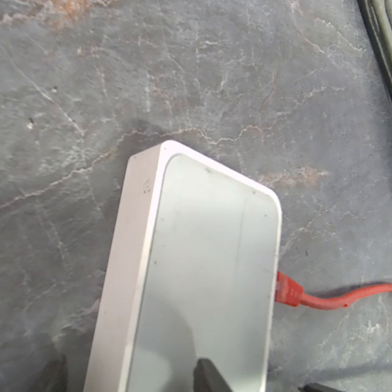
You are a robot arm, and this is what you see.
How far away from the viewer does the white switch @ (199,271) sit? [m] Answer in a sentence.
From the look of it, the white switch @ (199,271) is 0.107 m from the camera.
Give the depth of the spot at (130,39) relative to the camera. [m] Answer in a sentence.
Seen from the camera, the spot at (130,39) lies at a depth of 0.121 m.
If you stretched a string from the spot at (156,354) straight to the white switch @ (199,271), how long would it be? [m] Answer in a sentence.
From the spot at (156,354) to the white switch @ (199,271) it is 0.030 m.
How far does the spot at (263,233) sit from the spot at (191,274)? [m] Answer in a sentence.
The 3D distance between the spot at (191,274) and the spot at (263,233) comes to 0.043 m.
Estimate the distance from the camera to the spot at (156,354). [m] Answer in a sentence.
The distance from the camera to the spot at (156,354) is 0.091 m.
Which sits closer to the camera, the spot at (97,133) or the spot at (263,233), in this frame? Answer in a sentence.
Between the spot at (97,133) and the spot at (263,233), the lens is nearest to the spot at (97,133).
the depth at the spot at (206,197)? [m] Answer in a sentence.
Seen from the camera, the spot at (206,197) lies at a depth of 0.112 m.
